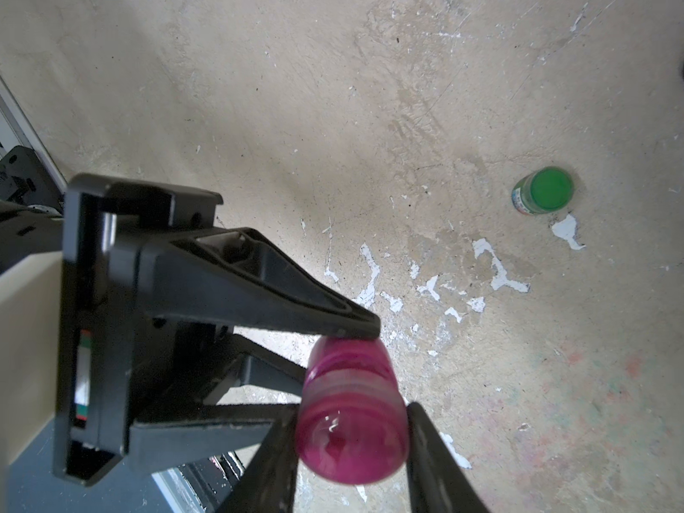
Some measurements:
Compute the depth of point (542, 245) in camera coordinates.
Point (542, 245) sits about 0.254m away.

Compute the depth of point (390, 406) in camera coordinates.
Point (390, 406) sits about 0.082m away.

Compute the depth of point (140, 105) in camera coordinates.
Point (140, 105) sits about 0.313m away.

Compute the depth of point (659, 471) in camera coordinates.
Point (659, 471) sits about 0.242m away.

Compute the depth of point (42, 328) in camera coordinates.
Point (42, 328) sits about 0.087m away.

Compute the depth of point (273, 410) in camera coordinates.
Point (273, 410) sits about 0.109m away.

